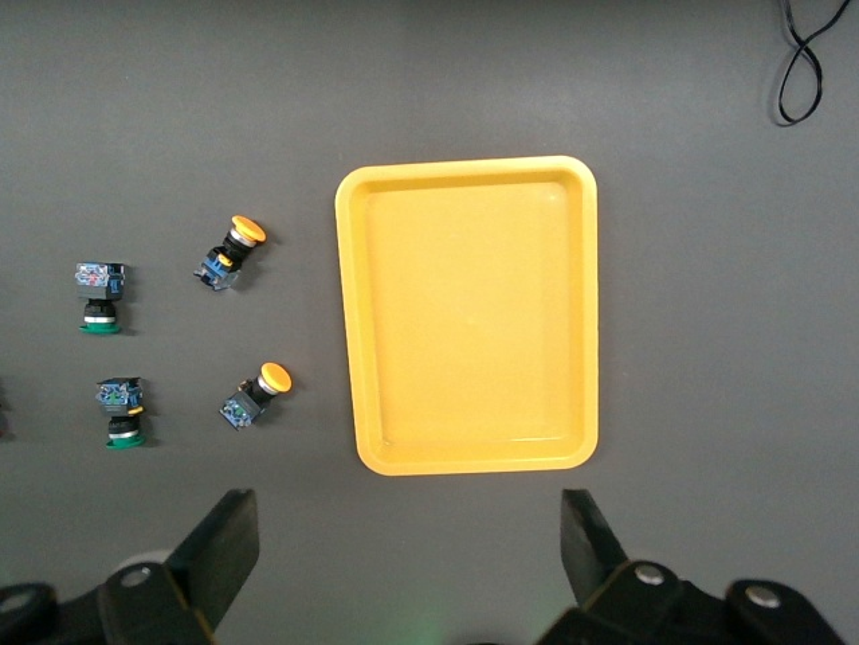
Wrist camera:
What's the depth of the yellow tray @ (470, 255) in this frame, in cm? 56.0 cm or so.
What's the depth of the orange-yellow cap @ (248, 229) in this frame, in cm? 53.9 cm or so.
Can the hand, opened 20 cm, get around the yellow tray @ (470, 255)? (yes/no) No.
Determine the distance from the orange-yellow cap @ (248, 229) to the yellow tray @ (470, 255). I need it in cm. Estimated: 23.4 cm.
